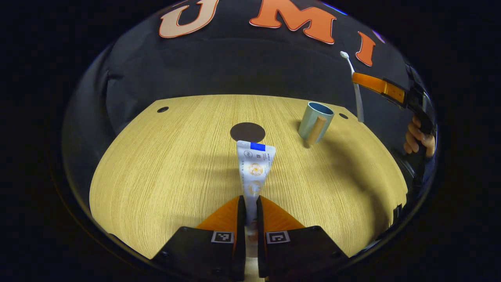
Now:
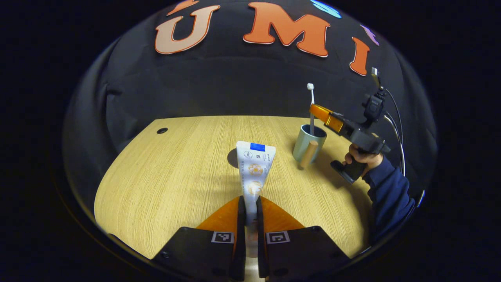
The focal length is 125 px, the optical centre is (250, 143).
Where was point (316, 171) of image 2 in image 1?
[323, 150]
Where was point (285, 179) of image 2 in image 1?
[291, 156]
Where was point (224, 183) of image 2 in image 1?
[226, 160]
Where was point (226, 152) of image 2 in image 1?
[229, 127]
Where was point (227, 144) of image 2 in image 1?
[231, 120]
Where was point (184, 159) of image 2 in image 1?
[184, 135]
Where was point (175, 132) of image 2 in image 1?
[176, 110]
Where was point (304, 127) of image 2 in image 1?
[311, 104]
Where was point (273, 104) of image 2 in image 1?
[278, 84]
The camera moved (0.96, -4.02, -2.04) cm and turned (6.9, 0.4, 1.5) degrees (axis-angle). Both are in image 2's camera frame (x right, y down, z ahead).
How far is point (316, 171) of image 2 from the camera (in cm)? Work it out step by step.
Same point in image 1: (323, 150)
Lens distortion: too large to triangulate
Depth ≈ 35.3 cm
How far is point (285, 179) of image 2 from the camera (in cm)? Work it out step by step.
Same point in image 1: (291, 156)
Lens distortion: too large to triangulate
Depth ≈ 33.2 cm
